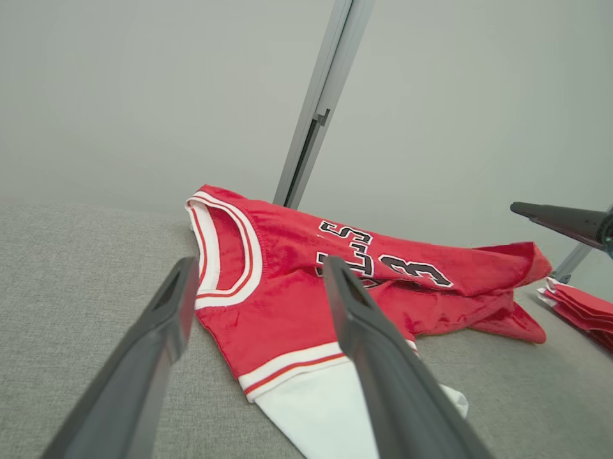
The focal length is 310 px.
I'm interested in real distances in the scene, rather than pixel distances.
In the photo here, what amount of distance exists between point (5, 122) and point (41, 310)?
539 millimetres

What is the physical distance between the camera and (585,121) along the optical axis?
0.84 metres

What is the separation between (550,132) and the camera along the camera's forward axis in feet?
2.72

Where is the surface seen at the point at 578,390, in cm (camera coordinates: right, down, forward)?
(26.5, 15.7, 31.8)

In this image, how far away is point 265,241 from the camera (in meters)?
0.32

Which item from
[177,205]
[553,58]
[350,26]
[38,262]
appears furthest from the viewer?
[553,58]

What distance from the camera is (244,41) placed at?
1.842ft

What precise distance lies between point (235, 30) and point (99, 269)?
19.44 inches

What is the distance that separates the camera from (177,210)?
2.216 ft

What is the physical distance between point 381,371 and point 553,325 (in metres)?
0.49

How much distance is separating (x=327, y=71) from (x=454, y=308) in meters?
0.50

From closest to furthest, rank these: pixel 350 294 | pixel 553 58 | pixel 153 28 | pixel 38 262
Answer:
pixel 350 294
pixel 38 262
pixel 153 28
pixel 553 58

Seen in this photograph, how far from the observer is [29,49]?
46.4 cm

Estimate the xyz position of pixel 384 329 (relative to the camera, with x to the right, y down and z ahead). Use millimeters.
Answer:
(18, 24, 76)

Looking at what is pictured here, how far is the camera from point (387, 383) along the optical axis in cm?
6.4

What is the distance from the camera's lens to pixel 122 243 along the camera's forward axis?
28.8cm

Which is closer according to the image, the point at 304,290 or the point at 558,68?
the point at 304,290

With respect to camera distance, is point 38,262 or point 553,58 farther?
point 553,58

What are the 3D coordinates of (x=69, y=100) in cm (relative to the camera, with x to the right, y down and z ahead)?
(-42.4, -23.5, 51.7)

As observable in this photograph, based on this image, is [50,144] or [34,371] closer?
[34,371]

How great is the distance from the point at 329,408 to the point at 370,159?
24.63 inches

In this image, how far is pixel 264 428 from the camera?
176 mm

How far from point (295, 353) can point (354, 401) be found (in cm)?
5.0
